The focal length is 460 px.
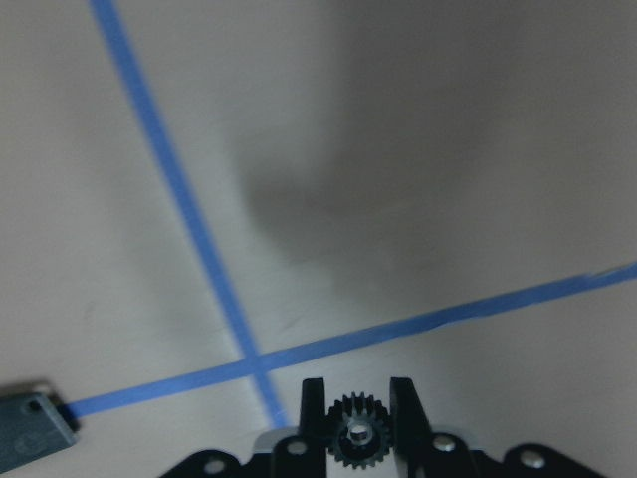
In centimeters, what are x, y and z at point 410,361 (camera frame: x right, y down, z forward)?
(4.8, 6.4, 24.6)

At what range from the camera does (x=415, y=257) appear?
0.23 meters

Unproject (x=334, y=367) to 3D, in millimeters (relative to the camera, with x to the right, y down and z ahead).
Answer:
(7, 68, 246)

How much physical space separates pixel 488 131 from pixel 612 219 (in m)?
0.08

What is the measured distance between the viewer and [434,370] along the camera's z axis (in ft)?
0.81

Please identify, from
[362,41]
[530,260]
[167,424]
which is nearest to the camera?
[362,41]

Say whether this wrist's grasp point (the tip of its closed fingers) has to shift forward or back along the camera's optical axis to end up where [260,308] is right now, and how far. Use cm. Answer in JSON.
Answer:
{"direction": "forward", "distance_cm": 7.5}

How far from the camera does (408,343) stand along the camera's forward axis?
24.2 centimetres

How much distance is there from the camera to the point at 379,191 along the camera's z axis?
0.22 m

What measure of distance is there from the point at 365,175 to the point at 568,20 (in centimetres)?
10.9

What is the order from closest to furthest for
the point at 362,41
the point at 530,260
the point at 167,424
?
the point at 362,41 → the point at 530,260 → the point at 167,424

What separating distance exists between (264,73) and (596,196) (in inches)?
6.57

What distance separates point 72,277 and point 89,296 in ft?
0.04

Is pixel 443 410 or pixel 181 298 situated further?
pixel 443 410

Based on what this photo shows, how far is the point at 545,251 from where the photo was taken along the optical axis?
229 mm

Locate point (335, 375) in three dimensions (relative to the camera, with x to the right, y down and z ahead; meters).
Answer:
(0.008, 0.072, 0.247)

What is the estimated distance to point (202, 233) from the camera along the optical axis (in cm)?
22.3

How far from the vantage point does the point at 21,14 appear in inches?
7.64

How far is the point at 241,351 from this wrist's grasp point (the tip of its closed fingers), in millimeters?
98

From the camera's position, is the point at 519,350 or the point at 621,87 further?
the point at 519,350

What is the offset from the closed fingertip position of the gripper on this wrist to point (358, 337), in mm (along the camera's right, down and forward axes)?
(7, -7, 80)

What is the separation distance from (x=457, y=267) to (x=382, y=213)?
0.05 m

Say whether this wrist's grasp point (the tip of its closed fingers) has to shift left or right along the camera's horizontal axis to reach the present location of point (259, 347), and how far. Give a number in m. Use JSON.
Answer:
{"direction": "left", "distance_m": 0.045}

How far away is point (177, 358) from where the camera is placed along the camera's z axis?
9.53 inches

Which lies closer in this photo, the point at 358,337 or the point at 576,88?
the point at 576,88

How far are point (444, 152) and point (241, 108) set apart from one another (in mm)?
95

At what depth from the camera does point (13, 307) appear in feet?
0.76
